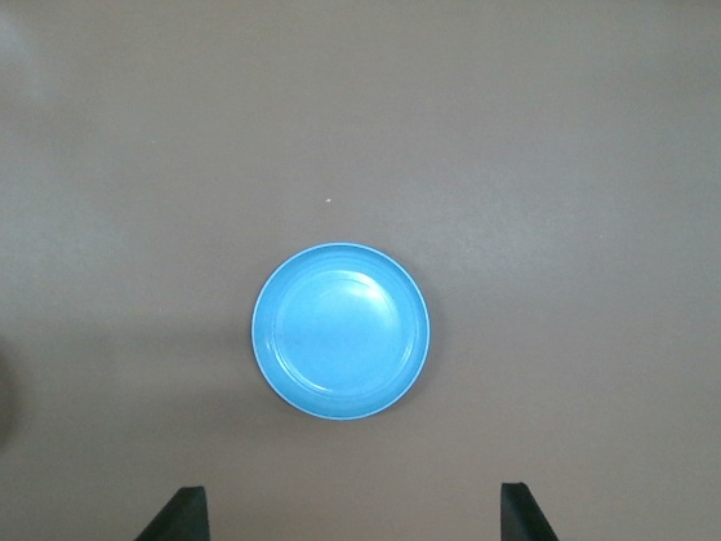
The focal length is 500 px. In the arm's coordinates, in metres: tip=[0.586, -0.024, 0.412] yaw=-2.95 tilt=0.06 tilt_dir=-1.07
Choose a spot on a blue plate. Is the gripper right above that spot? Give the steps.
Blue plate: at (339, 316)
Spot straight below the gripper: (381, 344)
Gap right in the picture ≈ -0.048 m
Gap up in the picture ≈ 0.032 m
Picture right, in the arm's axes = (cos(yaw), sin(yaw)) = (cos(-2.95), sin(-2.95)) = (-0.982, -0.190)
Picture up, in the arm's axes = (-sin(yaw), cos(yaw)) = (0.190, -0.982)
Move = gap right × picture right + gap up × picture up = -0.048 × (-0.982, -0.190) + 0.032 × (0.190, -0.982) = (0.053, -0.022) m
Goal = tip + move = (0.586, -0.024) + (0.053, -0.022) = (0.639, -0.046) m
Distance to move = √(0.053² + (-0.022)²) = 0.057 m
Lined up (within 0.02 m)? 0.057 ≥ 0.02, so no
